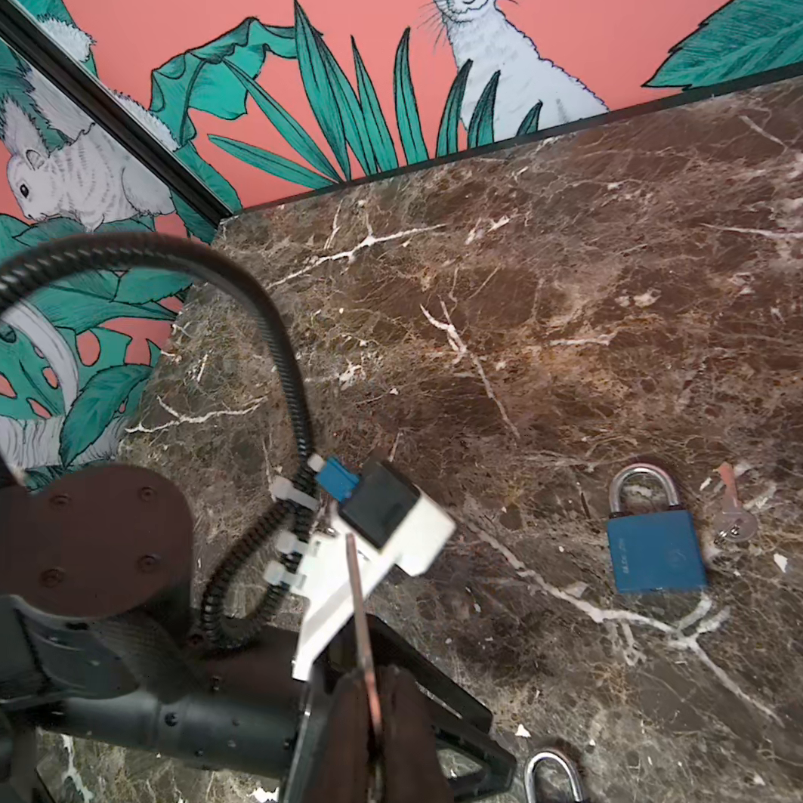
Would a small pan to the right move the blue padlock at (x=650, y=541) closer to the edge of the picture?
no

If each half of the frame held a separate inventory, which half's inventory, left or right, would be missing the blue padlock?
left

